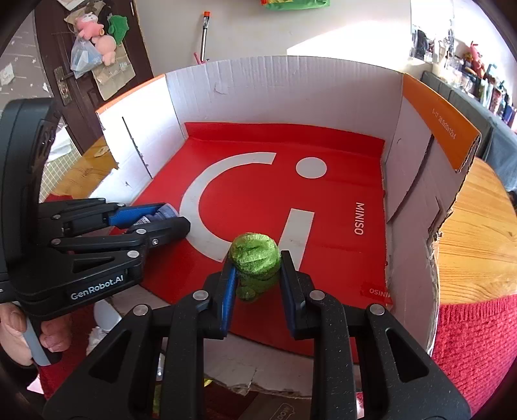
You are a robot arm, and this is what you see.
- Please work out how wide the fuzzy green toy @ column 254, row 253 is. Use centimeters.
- around 2.2 cm
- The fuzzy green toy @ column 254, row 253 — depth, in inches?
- around 3.8 in
